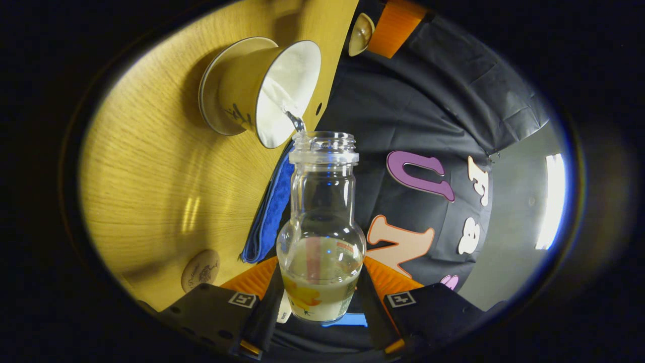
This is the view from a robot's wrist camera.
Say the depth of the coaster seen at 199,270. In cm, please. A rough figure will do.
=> Looks like 13 cm.
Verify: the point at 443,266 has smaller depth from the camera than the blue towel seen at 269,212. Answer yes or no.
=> no
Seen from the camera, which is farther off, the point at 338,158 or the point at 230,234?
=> It would be the point at 230,234.
